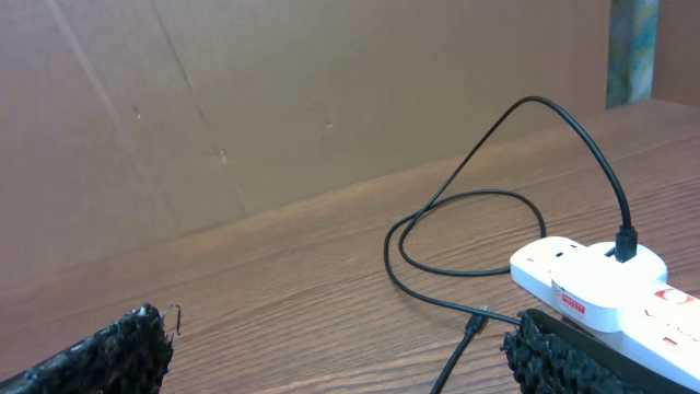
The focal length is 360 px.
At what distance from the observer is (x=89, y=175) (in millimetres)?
606

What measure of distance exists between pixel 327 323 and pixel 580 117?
1.858 ft

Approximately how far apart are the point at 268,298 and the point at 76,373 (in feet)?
1.224

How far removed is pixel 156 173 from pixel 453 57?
1.756 feet

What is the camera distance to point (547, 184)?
462mm

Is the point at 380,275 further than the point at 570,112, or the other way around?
the point at 570,112

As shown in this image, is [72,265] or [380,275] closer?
[380,275]

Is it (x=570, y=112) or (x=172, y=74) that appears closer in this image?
(x=172, y=74)

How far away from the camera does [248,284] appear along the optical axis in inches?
18.11

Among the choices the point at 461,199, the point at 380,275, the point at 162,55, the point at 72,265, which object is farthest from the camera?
the point at 72,265

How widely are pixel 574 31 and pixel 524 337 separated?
0.648m

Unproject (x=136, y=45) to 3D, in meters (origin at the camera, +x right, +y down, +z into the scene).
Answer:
(-0.319, -0.227, 0.532)

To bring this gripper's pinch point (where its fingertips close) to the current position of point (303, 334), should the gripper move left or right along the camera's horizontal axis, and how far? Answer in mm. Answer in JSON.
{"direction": "left", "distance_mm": 43}

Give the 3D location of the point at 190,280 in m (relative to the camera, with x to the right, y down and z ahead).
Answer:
(-0.225, 0.123, 0.509)

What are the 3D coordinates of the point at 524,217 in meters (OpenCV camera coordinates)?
(0.208, 0.026, 0.415)

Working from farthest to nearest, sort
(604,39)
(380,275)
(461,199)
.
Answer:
1. (604,39)
2. (461,199)
3. (380,275)

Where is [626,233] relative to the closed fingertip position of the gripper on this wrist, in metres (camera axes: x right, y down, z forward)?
(0.182, -0.010, 0.134)

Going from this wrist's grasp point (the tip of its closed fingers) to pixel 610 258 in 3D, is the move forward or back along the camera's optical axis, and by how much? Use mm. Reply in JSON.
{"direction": "forward", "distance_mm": 151}

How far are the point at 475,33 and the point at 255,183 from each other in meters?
0.440

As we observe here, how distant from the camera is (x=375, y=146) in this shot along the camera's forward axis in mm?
621

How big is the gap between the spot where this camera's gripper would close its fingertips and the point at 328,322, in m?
0.280

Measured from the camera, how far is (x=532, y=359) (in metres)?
0.088

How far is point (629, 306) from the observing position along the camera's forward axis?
0.229 m

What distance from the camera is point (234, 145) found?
603mm

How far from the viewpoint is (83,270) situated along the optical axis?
2.160 ft

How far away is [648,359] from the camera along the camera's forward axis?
0.747ft

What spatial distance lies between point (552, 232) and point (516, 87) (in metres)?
0.320
